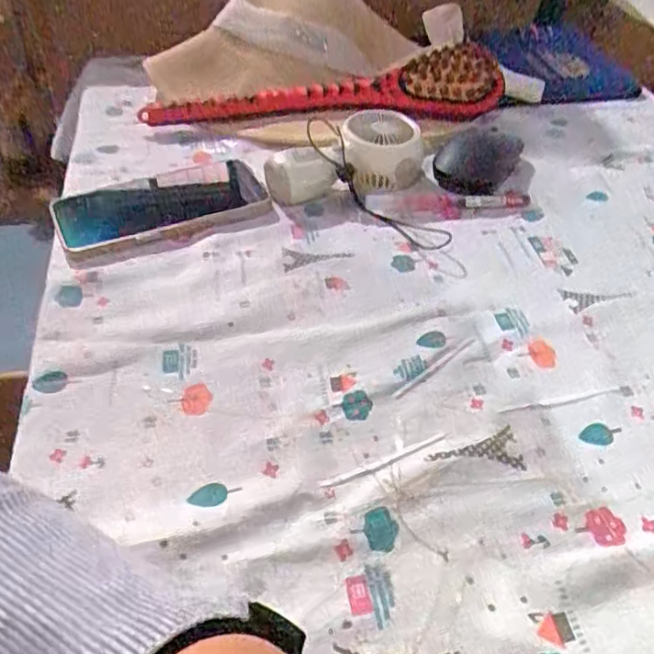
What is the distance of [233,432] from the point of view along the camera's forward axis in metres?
0.34

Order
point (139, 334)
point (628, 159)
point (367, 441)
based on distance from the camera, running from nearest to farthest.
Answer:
point (367, 441)
point (139, 334)
point (628, 159)

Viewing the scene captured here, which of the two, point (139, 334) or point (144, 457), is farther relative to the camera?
point (139, 334)

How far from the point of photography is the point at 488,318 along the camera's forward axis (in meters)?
0.41

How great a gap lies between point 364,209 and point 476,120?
167mm

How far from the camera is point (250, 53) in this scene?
25.79 inches

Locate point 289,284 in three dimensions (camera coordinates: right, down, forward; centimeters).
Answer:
(-2.5, -2.9, 43.3)

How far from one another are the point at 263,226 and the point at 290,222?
0.074ft

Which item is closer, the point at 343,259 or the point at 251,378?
the point at 251,378

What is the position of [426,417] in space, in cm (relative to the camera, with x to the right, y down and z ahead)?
(5.5, 5.0, 35.0)

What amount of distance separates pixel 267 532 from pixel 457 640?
9.5cm

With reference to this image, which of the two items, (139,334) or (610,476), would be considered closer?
(610,476)

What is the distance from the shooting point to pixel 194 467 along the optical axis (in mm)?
323

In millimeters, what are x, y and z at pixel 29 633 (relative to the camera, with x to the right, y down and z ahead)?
(-110, 114, 238)

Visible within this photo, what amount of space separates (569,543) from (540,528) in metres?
0.01

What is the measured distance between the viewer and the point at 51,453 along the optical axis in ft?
1.07

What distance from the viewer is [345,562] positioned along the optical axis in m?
0.29

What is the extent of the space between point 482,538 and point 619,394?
0.13 m

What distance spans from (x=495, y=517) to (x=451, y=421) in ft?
0.19

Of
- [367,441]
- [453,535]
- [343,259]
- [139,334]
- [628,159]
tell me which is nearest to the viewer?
[453,535]

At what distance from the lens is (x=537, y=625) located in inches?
10.72

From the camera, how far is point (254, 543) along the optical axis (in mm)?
294

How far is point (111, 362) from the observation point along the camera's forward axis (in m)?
0.38
